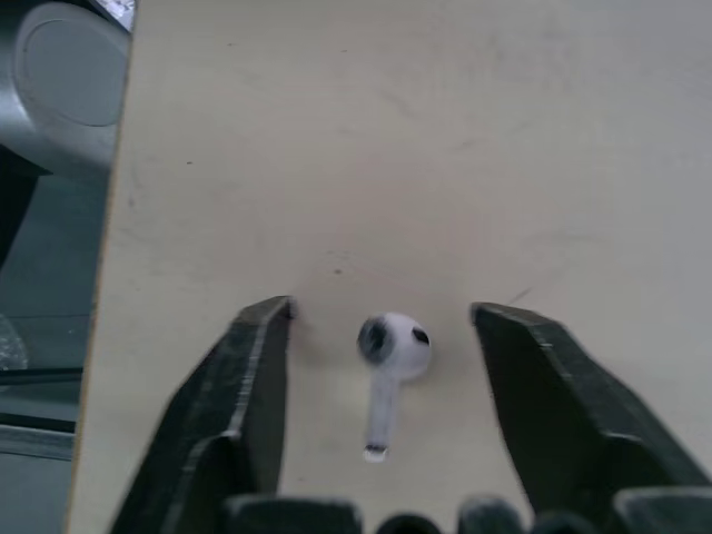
| the point at (476, 336) depth estimate (cm) | 10.5 |
| camera-to-point at (614, 402) distance (cm) | 6.5 |
| depth to the point at (296, 127) (cm) | 10.8 |
| distance camera to the point at (147, 63) (cm) | 10.7 |
| closest to lens, the point at (422, 335) or the point at (11, 345) | point at (422, 335) |
| the point at (537, 61) camera distance (cm) | 11.3 |
